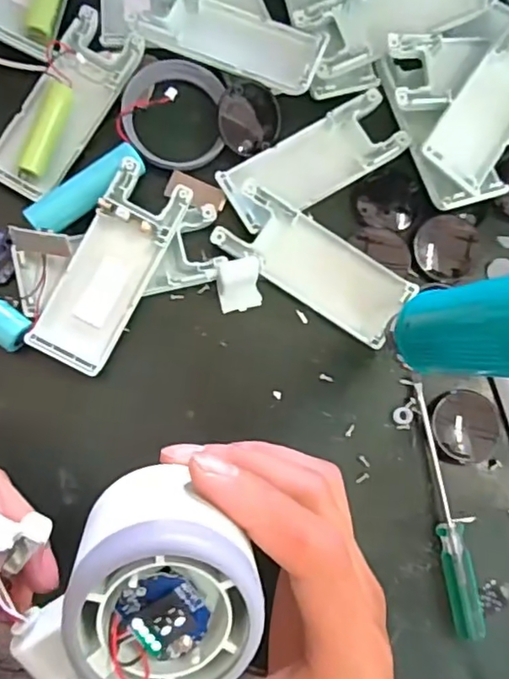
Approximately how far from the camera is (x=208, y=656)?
0.179 meters

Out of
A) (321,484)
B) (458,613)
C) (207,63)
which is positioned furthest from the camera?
(207,63)

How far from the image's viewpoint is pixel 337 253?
317 millimetres

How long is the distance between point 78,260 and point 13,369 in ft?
0.214

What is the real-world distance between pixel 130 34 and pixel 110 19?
2.5 centimetres

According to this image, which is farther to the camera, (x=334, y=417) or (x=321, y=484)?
(x=334, y=417)

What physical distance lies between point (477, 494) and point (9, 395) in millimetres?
244

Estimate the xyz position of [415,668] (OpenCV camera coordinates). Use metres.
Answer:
(0.078, 0.160, 0.291)

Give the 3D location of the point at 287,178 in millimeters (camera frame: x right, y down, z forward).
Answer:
(18, -88, 327)

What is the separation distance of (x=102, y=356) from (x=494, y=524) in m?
0.217

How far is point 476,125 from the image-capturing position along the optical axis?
0.327m

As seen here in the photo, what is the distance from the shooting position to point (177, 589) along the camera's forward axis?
17.6cm

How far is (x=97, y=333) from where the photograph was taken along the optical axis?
0.984 ft

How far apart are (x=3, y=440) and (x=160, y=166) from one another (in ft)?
0.541

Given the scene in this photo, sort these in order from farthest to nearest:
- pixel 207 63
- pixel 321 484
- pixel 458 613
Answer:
pixel 207 63 → pixel 458 613 → pixel 321 484

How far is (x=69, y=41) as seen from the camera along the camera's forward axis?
1.036 ft

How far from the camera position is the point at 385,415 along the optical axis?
314mm

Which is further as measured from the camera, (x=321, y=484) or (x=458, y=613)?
(x=458, y=613)

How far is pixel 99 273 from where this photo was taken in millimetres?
302

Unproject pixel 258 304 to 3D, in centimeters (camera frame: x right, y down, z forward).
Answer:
(0.1, -1.9, 31.8)

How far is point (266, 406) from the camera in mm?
310

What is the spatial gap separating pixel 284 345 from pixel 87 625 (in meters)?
0.176
